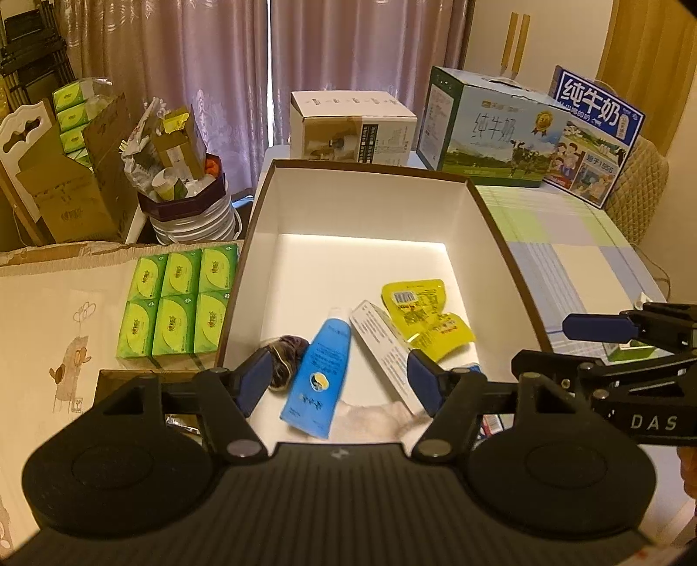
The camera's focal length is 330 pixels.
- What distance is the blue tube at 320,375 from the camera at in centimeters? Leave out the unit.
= 27.2
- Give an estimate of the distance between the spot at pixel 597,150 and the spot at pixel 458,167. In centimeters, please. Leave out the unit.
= 35.3
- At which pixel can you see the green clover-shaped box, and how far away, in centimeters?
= not in the image
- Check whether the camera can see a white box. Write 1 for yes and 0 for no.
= 1
